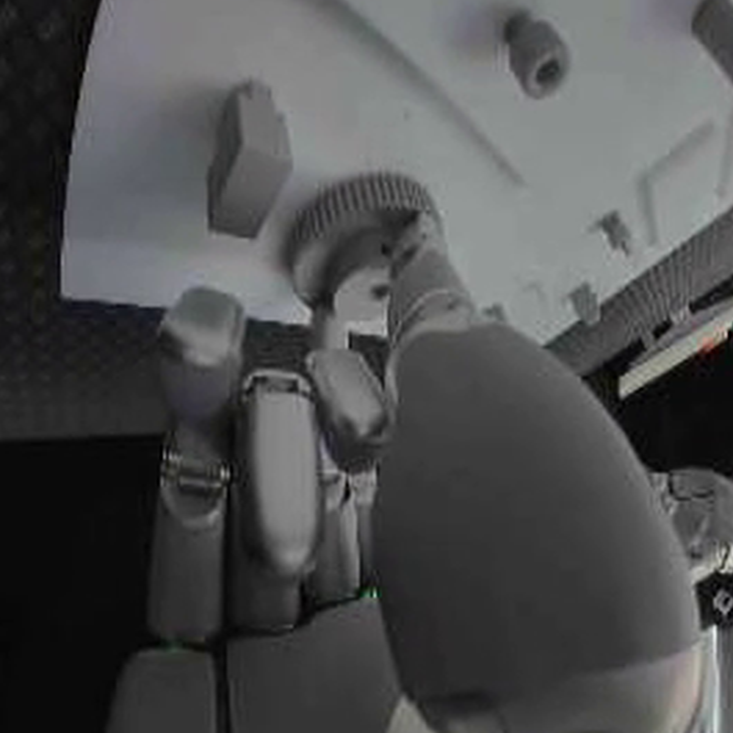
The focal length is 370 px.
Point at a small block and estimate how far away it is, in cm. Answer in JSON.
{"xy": [250, 159], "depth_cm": 6.5}
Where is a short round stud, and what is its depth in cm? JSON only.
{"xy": [537, 51], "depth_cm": 6.6}
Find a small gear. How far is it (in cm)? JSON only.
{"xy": [360, 228], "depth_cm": 11.9}
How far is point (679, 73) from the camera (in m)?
0.100
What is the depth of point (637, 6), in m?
0.073
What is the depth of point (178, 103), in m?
0.070
